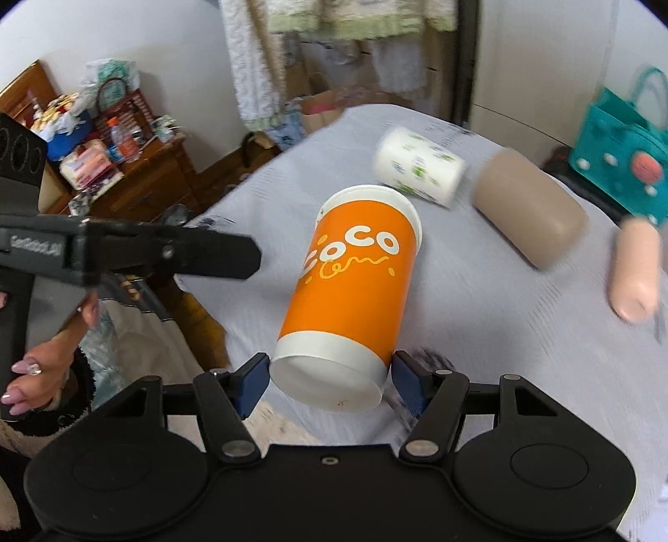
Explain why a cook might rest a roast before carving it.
Resting lets the juices settle back into the meat so that less runs out when it is cut.

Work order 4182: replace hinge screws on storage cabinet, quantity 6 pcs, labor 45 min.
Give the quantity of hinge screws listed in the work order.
The work order lists 6 pcs of hinge screws.

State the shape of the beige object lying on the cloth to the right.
Roughly cylindrical, with rounded edges

Next: pixel (416, 330) or pixel (312, 28), which is closer to the camera? Answer in a sentence.
Of pixel (416, 330) and pixel (312, 28), the shallower in depth is pixel (416, 330).

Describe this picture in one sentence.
A black gripper holds an orange and white cup above a pale cloth-covered surface with other cups and a teal bag on it, in a cluttered room.

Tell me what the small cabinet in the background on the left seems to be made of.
It seems to be made of brown wood.

